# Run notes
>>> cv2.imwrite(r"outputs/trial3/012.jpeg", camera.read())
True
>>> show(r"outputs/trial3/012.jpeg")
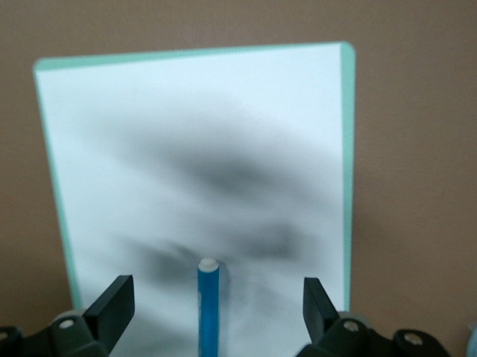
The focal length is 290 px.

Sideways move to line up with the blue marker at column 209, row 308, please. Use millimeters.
12 millimeters to the left
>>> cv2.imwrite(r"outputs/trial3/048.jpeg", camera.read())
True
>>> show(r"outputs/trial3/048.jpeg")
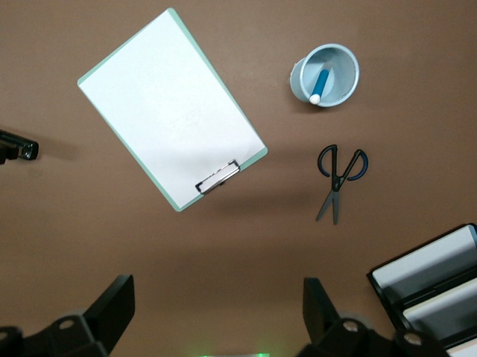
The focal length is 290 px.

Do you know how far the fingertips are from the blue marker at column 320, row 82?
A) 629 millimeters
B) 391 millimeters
B) 391 millimeters
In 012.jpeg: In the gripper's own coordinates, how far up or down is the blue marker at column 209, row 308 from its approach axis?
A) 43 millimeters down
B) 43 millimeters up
A) 43 millimeters down
